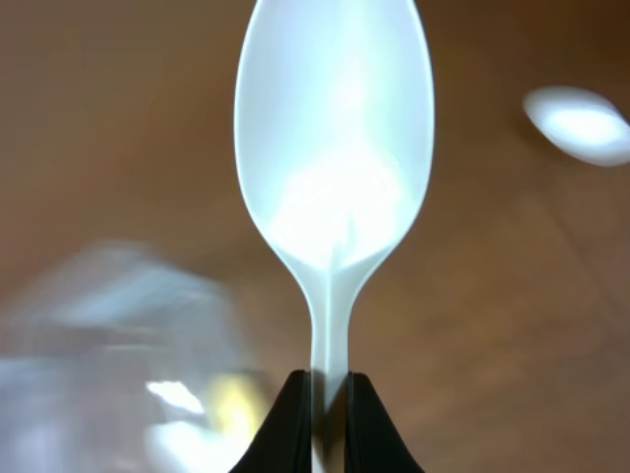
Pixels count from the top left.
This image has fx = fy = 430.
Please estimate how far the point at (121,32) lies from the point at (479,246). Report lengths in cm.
Around 34.5 cm, point to point.
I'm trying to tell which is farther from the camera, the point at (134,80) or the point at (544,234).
The point at (134,80) is the more distant one.
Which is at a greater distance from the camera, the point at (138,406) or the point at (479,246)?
That's the point at (138,406).
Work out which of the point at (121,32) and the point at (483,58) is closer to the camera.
The point at (483,58) is nearer.
